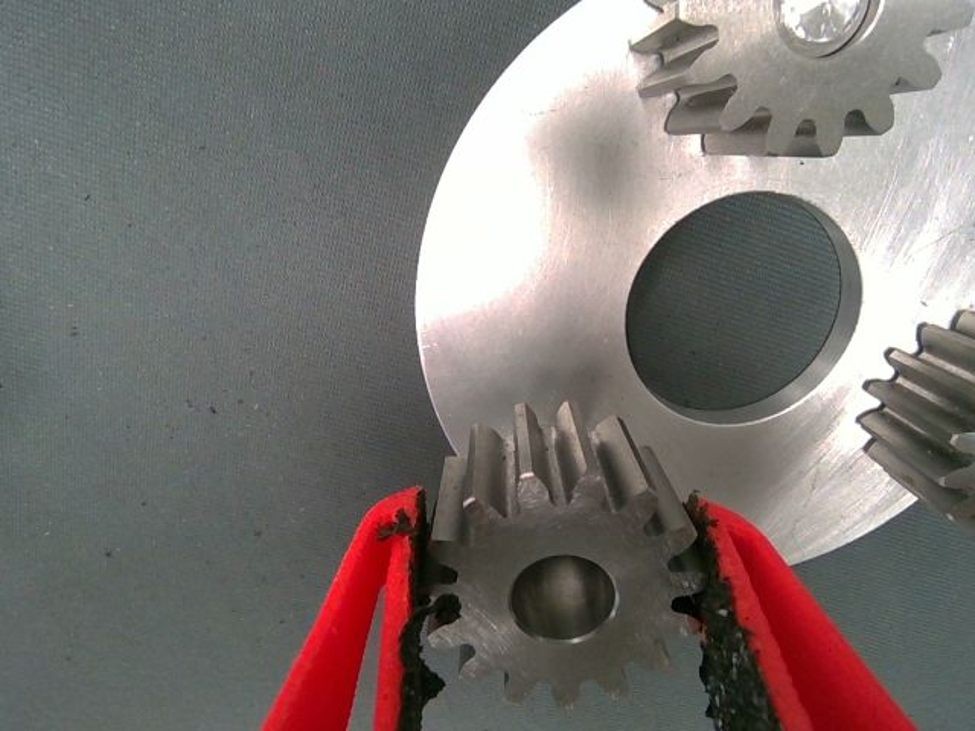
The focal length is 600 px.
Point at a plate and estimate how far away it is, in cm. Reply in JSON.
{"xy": [501, 290], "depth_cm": 12.4}
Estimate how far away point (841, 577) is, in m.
0.163
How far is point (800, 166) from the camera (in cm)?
11.8
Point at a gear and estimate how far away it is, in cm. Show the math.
Position in the image: (559, 576)
Opposite edges: (431, 552), (690, 556)
Size in pixels = √((690 − 431)² + (556 − 552)²) = 259 px
Real size ≈ 3.6 cm
Depth = focal length × real size / size in pixels = 600 × 3.6 / 259 = 8.3 cm
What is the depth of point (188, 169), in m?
0.119
